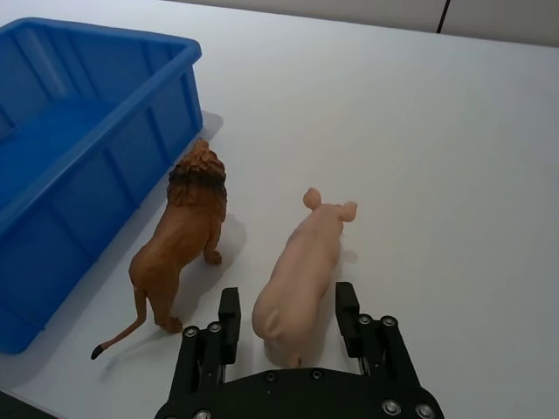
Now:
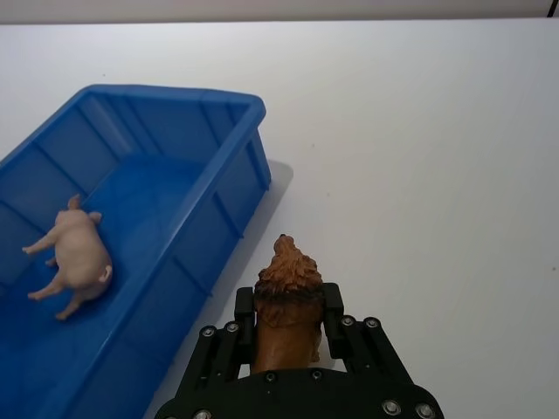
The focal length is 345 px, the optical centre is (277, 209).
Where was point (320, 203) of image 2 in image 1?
[244, 145]
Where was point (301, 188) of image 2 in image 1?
[229, 133]
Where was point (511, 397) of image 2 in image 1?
[381, 276]
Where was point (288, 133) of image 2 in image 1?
[222, 92]
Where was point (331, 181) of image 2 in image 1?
[256, 129]
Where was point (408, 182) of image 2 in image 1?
[320, 133]
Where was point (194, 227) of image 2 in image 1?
[128, 133]
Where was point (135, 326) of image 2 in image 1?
[65, 202]
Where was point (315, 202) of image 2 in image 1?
[241, 143]
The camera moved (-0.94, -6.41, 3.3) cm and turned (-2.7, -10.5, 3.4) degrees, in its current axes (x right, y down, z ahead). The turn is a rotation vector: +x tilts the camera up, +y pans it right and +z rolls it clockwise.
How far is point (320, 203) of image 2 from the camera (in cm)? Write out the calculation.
Same point in image 1: (244, 145)
Lens distortion: small
With the camera's turn undone = (244, 145) rotated by (2.7, 10.5, -3.4) degrees = (303, 128)
Disparity in y = 128 - 203 = -75 px
Pixels from centre = 128 - 209 = -81 px
Depth = (focal length · move down - pixels from centre · move ahead) / disparity = (345 · (-6.41) - (-81) · 3.3) / (-75) = (-2211.45 - (-267.3)) / (-75) = -1944.15 / (-75) = 25.9 cm
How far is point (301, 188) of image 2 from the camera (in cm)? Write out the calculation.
Same point in image 1: (229, 133)
Lens distortion: small
With the camera's turn undone = (229, 133) rotated by (2.7, 10.5, -3.4) degrees = (287, 118)
Disparity in y = 118 - 188 = -70 px
Pixels from centre = 118 - 209 = -91 px
Depth = (focal length · move down - pixels from centre · move ahead) / disparity = (345 · (-6.41) - (-91) · 3.3) / (-70) = (-2211.45 - (-300.3)) / (-70) = -1911.15 / (-70) = 27.3 cm
